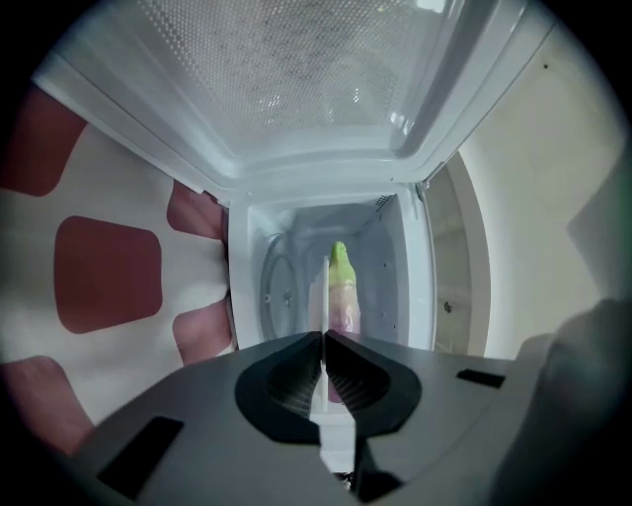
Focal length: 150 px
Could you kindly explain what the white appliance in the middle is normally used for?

It is normally used for heating or cooking food.

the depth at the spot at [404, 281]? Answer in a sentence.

From where the picture was taken, the spot at [404, 281] is about 154 millimeters away.

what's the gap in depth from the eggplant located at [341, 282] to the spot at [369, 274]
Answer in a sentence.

Along the optical axis, the spot at [369, 274] is offset behind the eggplant located at [341, 282] by 219 millimeters.

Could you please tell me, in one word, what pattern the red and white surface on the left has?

Checkered

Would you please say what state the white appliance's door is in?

Wide open

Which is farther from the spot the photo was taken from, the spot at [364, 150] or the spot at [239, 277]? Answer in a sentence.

Of the two, the spot at [364, 150] and the spot at [239, 277], the farther is the spot at [239, 277].

